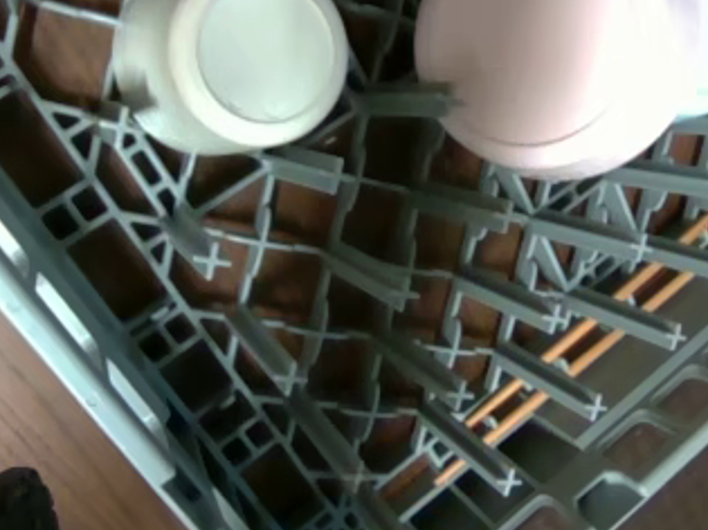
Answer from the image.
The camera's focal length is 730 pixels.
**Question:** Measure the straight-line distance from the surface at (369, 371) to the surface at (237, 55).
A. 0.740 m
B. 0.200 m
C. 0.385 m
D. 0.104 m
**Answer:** B

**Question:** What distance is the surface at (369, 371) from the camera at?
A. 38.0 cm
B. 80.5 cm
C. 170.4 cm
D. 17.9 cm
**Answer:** A

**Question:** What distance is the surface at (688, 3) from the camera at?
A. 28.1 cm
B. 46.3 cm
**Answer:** A

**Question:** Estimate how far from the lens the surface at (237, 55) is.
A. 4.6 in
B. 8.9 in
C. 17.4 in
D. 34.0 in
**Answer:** B

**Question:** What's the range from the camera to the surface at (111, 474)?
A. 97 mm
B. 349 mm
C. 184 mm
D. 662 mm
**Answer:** B

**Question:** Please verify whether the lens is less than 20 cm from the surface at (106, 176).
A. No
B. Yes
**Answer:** A

